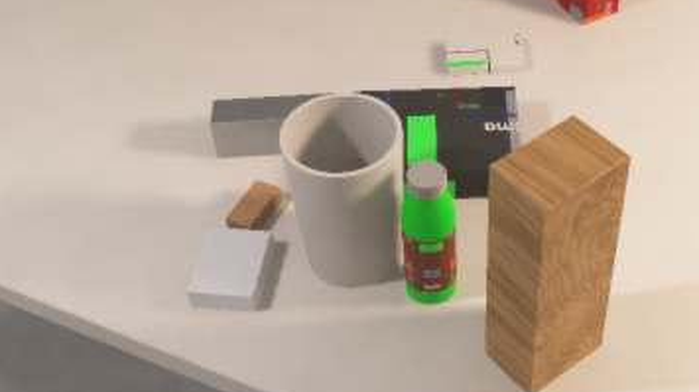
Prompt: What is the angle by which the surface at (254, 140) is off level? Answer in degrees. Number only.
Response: 90

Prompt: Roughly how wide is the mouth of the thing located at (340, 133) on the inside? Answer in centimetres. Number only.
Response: 8.8

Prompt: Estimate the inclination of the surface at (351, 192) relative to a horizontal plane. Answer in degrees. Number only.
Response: 88

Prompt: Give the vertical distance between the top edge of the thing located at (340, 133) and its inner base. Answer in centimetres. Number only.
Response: 13.5

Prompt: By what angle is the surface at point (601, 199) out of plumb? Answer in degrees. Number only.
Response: 0

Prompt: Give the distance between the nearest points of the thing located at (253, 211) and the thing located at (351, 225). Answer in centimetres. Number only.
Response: 4.6

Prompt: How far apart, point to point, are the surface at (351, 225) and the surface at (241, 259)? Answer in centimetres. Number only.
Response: 12.1

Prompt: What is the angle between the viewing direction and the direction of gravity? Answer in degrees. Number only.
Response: 44

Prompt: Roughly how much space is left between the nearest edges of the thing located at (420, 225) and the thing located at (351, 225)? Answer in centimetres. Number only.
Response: 0.9

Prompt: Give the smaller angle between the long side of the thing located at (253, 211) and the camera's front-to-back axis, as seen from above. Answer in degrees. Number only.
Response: 32

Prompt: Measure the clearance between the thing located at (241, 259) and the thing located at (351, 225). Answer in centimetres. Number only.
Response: 2.9

